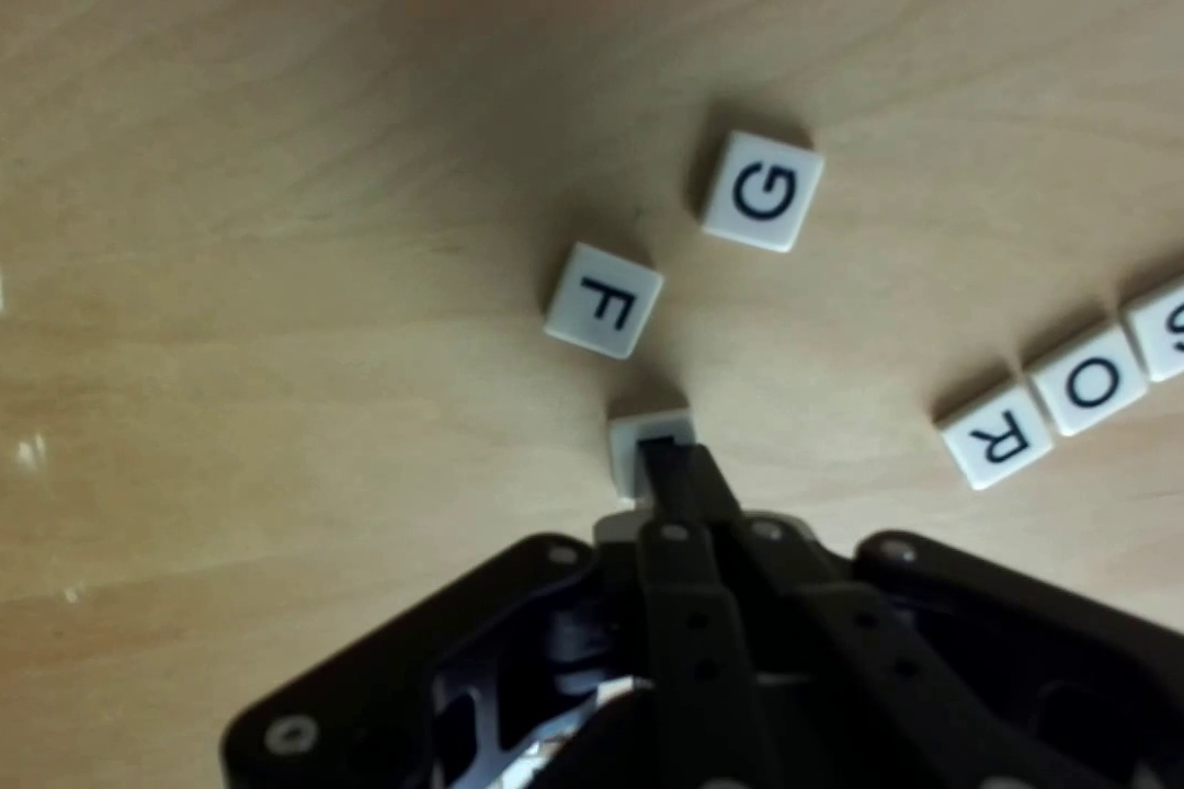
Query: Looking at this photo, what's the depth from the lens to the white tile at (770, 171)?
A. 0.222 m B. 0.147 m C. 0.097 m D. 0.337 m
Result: B
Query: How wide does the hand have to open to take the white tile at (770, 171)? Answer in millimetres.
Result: 18 mm
